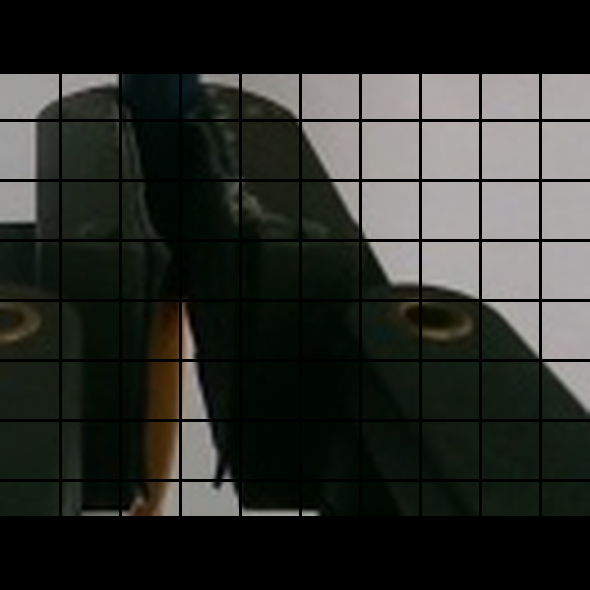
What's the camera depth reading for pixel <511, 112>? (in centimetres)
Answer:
The camera is 25.6 cm from pixel <511, 112>.
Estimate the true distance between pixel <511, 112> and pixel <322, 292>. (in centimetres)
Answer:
That's roughly 18.6 cm.
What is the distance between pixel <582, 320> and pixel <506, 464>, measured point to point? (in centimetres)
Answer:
I get 19.5 cm.
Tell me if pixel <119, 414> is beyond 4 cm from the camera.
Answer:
Yes.
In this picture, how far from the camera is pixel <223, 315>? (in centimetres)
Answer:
8.8 cm, roughly.
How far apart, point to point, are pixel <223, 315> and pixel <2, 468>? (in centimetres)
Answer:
About 3.2 cm, straight-line.
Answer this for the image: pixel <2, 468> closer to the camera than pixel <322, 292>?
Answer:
Yes.
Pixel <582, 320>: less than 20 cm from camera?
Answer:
No.
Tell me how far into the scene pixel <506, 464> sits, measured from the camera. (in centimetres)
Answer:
I'd estimate 6.5 cm.
